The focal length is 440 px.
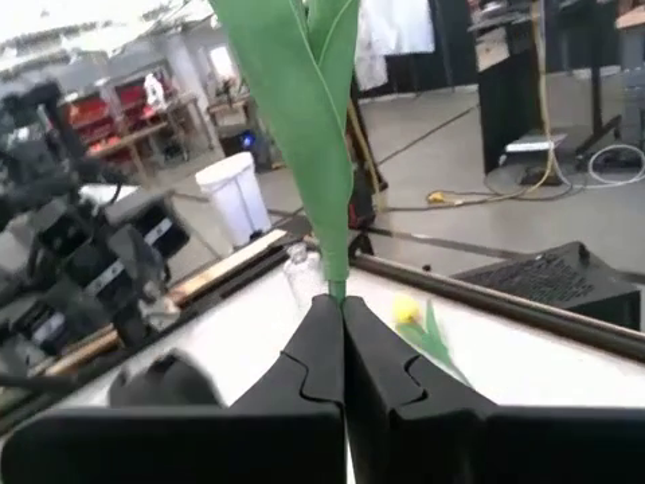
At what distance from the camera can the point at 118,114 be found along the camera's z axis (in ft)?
15.950

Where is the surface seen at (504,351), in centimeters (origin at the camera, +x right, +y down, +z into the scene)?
(21.6, 13.1, 52.9)

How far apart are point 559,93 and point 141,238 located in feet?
12.753

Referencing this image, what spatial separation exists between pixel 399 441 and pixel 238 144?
5351 mm

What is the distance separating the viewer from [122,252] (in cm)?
42.6

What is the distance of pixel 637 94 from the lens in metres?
3.105

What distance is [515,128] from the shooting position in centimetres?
348.7

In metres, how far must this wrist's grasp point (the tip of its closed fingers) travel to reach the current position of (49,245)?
0.413

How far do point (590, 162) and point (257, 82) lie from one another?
3720 mm

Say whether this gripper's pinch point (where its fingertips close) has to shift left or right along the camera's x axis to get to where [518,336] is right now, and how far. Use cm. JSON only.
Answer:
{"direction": "right", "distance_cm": 23.4}

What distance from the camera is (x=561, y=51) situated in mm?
3323

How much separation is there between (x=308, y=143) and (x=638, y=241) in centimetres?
268.0

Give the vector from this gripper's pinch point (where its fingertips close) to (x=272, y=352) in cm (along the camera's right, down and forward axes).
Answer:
(-8.2, 14.9, 54.8)

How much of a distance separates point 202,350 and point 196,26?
5.400 metres

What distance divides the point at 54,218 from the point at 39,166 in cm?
24.2

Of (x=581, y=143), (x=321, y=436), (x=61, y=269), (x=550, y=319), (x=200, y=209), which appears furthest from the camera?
(x=200, y=209)

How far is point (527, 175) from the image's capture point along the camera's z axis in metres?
3.316

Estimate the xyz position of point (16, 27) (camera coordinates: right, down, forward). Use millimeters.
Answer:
(-3106, -2177, 4231)

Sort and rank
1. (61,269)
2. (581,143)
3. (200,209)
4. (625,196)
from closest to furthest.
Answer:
1. (61,269)
2. (625,196)
3. (581,143)
4. (200,209)

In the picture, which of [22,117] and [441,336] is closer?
[441,336]

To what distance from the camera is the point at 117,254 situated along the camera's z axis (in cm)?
43.0

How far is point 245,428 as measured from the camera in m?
0.035

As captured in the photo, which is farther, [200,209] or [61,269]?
[200,209]

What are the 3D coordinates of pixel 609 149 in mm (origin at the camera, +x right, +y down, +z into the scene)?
(2027, -651, 3188)

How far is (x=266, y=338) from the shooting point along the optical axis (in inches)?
27.42

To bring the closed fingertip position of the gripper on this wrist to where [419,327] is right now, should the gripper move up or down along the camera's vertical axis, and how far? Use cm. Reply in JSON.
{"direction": "down", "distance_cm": 9.8}

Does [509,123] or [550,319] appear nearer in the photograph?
[550,319]
